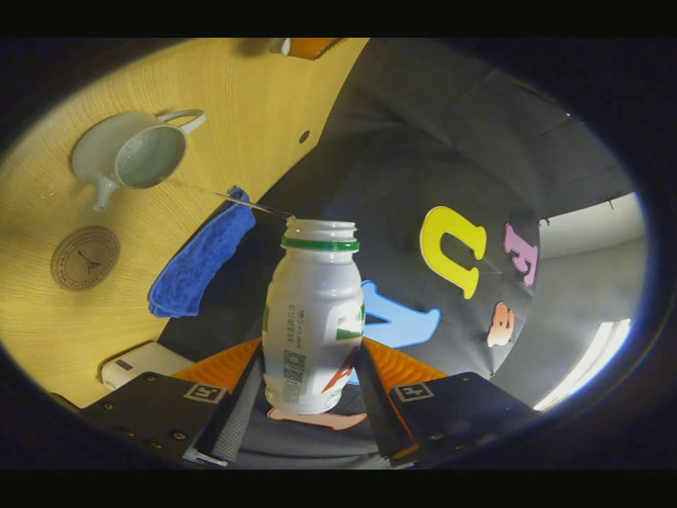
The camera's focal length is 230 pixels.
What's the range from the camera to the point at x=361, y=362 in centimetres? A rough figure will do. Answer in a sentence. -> The range from the camera to the point at x=361, y=362 is 12 centimeters.
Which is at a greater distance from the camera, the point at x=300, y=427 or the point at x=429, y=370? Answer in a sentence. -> In terms of distance to the camera, between the point at x=300, y=427 and the point at x=429, y=370 the larger belongs to the point at x=300, y=427.
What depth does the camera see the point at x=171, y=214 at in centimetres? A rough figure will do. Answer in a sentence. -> From where the picture was taken, the point at x=171, y=214 is about 23 centimeters away.
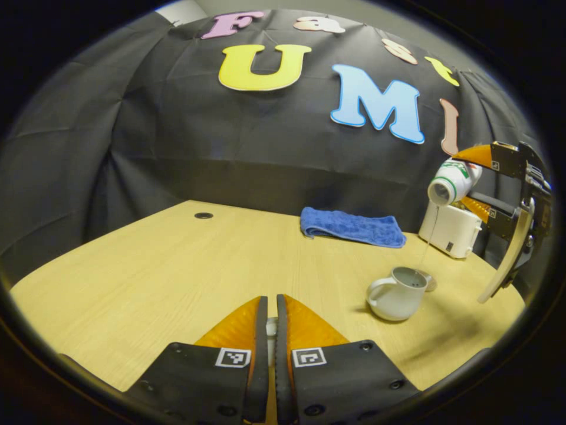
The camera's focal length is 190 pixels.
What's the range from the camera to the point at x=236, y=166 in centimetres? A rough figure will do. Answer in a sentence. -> The range from the camera to the point at x=236, y=166 is 61 centimeters.
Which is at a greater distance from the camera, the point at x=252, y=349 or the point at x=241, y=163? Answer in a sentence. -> In terms of distance to the camera, between the point at x=252, y=349 and the point at x=241, y=163 the larger belongs to the point at x=241, y=163.
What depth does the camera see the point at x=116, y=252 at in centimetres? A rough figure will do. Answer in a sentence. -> From where the picture was taken, the point at x=116, y=252 is about 25 centimeters away.
